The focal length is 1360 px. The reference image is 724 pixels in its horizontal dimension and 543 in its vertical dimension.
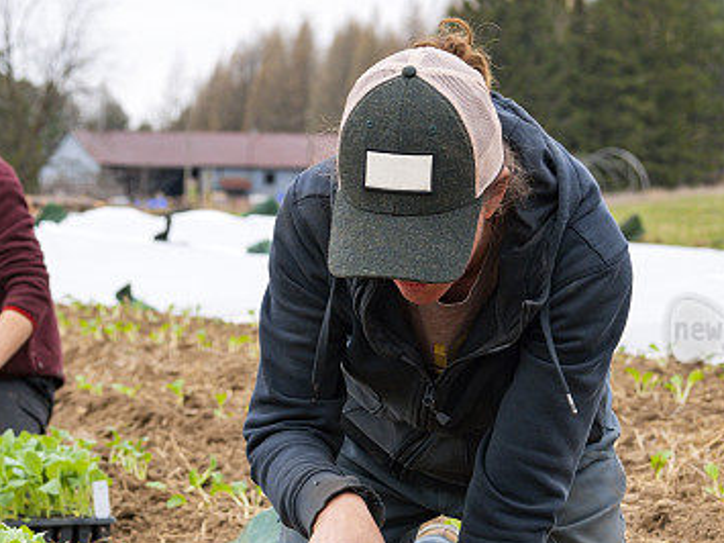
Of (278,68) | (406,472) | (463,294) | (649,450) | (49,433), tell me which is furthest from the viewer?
(278,68)

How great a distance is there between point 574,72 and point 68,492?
38840 mm

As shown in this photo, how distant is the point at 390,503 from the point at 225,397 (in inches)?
88.8

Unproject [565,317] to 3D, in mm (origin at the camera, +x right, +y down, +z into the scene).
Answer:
(325, 74, 2188)

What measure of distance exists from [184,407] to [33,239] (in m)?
1.44

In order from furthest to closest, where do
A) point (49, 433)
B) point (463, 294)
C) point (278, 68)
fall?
point (278, 68)
point (49, 433)
point (463, 294)

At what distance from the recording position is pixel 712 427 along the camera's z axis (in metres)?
4.71

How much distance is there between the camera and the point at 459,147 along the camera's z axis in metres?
1.84

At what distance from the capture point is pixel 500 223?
211 cm

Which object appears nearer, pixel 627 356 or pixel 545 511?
pixel 545 511

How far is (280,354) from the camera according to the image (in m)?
2.32

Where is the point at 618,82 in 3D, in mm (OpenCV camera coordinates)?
(7589, -5566, 40942)

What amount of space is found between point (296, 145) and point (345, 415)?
51.3 meters

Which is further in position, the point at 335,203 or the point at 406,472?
the point at 406,472

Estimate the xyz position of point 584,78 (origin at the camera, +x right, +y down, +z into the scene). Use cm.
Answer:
(666, -577, 4148)

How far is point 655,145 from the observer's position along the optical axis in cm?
4122

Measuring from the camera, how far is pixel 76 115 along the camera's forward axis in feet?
149

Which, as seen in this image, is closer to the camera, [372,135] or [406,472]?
[372,135]

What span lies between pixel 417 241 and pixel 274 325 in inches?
20.8

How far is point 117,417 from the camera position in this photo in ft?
17.0

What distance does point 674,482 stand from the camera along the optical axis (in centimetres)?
415

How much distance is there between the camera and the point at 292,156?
174 feet

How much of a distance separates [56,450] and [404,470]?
117 cm
